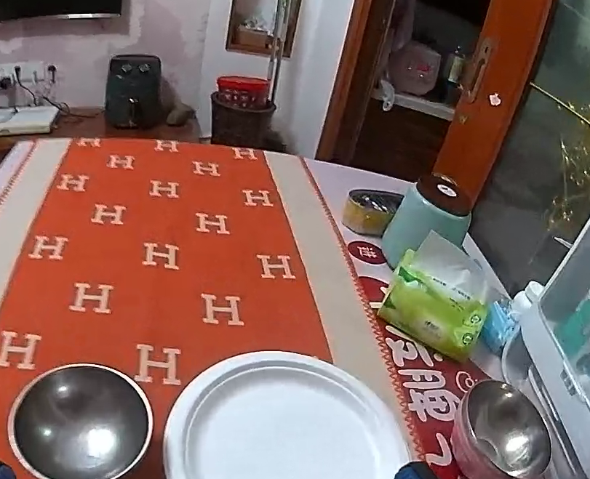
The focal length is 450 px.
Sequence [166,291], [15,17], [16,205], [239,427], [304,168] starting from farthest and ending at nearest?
1. [15,17]
2. [304,168]
3. [16,205]
4. [166,291]
5. [239,427]

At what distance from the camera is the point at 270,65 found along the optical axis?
6.080ft

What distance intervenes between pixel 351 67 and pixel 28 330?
136.2 cm

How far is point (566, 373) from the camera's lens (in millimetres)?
414

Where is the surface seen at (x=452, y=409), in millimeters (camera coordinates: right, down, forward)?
(190, 183, 471)

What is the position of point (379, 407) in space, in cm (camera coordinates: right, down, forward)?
(8.8, 16.1, 41.9)

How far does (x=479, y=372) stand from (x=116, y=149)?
0.693 m

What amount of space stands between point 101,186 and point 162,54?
1.425m

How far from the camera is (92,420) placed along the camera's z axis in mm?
311

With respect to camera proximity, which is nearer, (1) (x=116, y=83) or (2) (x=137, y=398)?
(2) (x=137, y=398)

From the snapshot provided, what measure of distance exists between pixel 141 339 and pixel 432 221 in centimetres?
39.9

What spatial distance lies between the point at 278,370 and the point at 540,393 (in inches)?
12.45

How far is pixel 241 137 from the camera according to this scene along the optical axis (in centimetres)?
175.5

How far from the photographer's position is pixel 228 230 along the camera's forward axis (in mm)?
629

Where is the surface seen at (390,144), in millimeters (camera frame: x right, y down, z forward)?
(378, -379, 1709)

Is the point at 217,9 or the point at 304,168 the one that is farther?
the point at 217,9

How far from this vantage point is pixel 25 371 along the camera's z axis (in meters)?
0.359

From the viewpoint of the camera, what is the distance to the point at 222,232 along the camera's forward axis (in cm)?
62.2

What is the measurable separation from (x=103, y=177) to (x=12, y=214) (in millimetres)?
168

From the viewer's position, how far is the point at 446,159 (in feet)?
3.295

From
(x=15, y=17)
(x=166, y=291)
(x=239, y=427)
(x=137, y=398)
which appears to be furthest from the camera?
(x=15, y=17)

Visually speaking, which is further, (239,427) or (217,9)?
(217,9)

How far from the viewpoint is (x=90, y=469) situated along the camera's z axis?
28.3 centimetres
